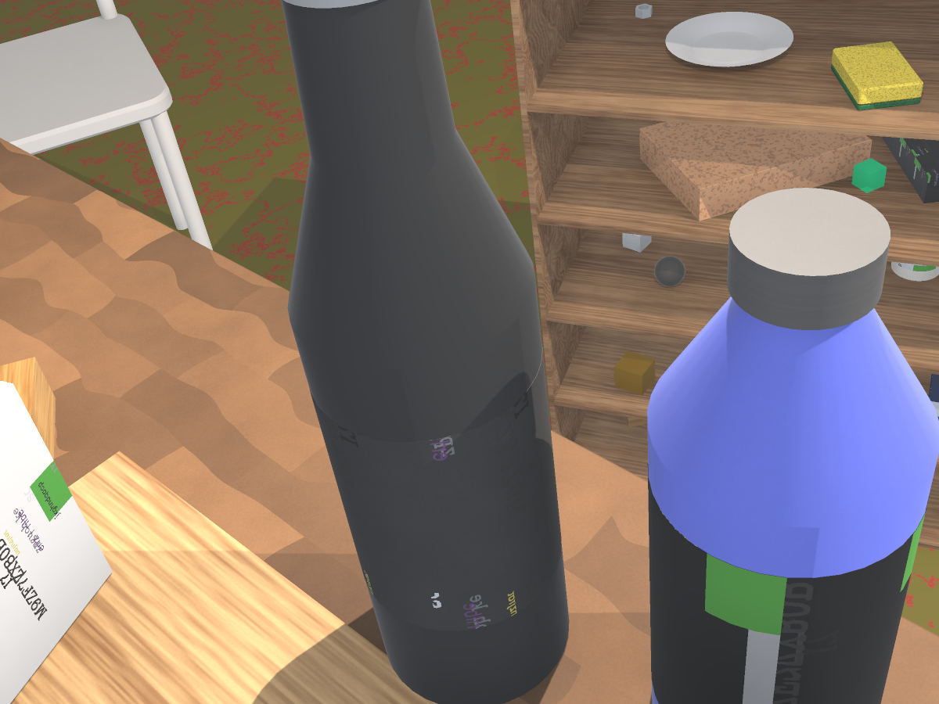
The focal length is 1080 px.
- I want the depth gap: how far behind the bottle at pixel [787, 469] is pixel [906, 610]?
(A) 1.877 m (B) 3.092 m (C) 0.692 m (D) 1.139 m
- D
- I want the depth gap: how far behind pixel [412, 194] is pixel [587, 141]?
(A) 2.581 m (B) 1.200 m (C) 5.552 m
- B
- I want the depth gap: how far behind pixel [843, 376] is pixel [165, 465]?
(A) 0.046 m (B) 0.099 m (C) 0.211 m
- C
- I want the depth gap: how far behind pixel [484, 356] is pixel [456, 598]?
(A) 0.015 m (B) 0.008 m (C) 0.049 m (D) 0.027 m
- C
- How far off is pixel [843, 376] from pixel [456, 598]?
(A) 0.216 m (B) 0.371 m (C) 0.636 m (D) 0.126 m
- D
- Using depth, how far is pixel [484, 356] from the bottle at pixel [787, 469]?
(A) 0.069 m (B) 0.106 m
- A
- What's the distance between pixel [587, 141] and pixel [412, 194]?
(A) 3.864 m (B) 1.236 m (C) 2.185 m (D) 0.699 m
- B
- So how far is pixel [165, 465] from pixel [906, 610]?
(A) 1.991 m (B) 3.354 m (C) 1.182 m
- C
